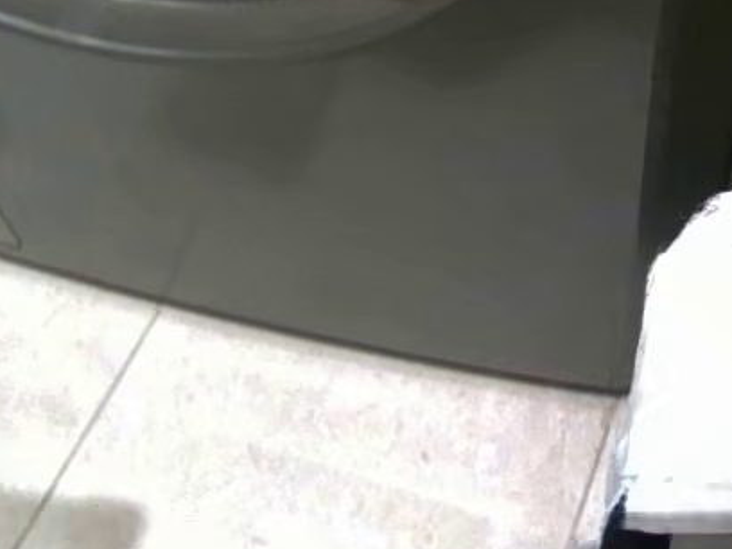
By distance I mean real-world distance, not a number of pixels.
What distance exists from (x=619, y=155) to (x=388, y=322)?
0.269 m

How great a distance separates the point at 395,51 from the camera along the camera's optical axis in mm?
572

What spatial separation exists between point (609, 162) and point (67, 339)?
464mm

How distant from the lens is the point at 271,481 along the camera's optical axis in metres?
0.825

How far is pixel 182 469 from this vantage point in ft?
2.750

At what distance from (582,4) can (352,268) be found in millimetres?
303

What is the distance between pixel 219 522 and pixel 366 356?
150 millimetres

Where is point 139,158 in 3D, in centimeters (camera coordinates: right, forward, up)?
(-12.7, 73.3, 6.8)

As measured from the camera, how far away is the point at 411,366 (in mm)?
857

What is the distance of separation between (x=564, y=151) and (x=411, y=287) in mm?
194

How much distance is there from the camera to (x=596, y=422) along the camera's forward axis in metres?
0.821

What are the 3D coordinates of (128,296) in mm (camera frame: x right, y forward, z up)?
(-165, 912, -16)

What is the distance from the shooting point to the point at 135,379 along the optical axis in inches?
34.65

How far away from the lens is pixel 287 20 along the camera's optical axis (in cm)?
59.9

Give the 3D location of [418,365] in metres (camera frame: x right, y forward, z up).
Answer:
(0.039, 0.856, -0.065)

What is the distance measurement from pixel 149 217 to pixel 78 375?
0.153 m

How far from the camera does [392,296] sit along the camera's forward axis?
78.0 cm

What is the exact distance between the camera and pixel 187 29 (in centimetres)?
62.5
